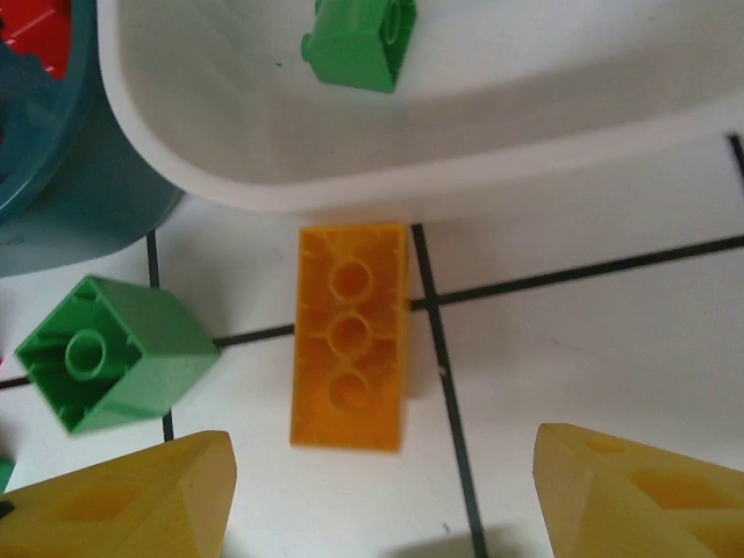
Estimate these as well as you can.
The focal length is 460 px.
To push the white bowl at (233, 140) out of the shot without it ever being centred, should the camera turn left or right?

right

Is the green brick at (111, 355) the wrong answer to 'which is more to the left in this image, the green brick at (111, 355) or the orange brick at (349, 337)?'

no

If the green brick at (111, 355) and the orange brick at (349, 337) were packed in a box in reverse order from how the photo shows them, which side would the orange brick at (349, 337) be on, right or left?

left

